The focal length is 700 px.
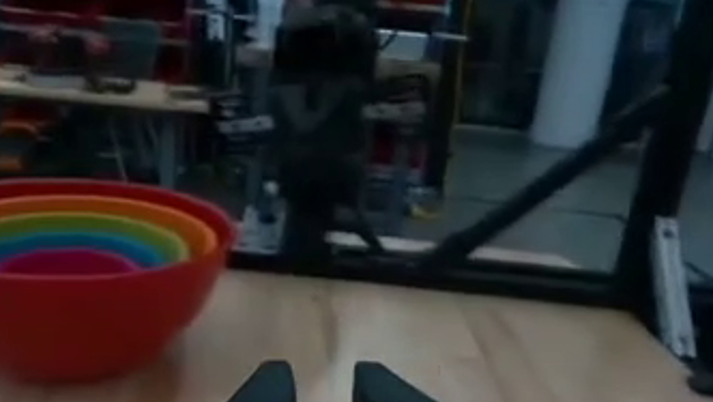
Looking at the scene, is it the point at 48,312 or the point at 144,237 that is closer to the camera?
the point at 48,312

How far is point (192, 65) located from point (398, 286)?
2973 mm

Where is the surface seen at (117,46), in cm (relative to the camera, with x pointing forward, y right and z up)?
(305.1, -106.0, 68.0)

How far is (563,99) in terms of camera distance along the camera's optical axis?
5.249m

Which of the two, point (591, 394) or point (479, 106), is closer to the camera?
point (591, 394)

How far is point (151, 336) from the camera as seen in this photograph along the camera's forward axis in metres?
0.466

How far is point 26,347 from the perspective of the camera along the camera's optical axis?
42.5 centimetres

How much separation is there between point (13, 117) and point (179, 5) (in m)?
1.125

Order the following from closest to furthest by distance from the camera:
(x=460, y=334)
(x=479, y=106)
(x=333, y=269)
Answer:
(x=460, y=334)
(x=333, y=269)
(x=479, y=106)

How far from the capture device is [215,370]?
0.537 m

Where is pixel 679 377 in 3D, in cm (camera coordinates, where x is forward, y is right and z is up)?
(64.1, 28.6, -15.9)

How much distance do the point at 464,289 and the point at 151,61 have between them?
2706 mm

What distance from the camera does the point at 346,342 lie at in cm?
62.0

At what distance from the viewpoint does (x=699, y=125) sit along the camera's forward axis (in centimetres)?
75.4

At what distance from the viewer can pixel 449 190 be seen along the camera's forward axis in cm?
426.5

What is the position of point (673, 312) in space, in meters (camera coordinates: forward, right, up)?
(0.715, 0.309, -0.112)

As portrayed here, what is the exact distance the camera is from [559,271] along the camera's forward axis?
2.758 feet

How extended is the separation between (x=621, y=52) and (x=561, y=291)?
486.4 centimetres

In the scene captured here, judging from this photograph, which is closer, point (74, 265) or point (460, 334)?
point (74, 265)

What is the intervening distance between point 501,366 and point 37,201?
16.94 inches

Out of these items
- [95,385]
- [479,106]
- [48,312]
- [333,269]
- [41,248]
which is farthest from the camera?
[479,106]

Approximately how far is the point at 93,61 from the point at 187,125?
1.583 feet

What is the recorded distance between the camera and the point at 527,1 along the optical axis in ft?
16.808
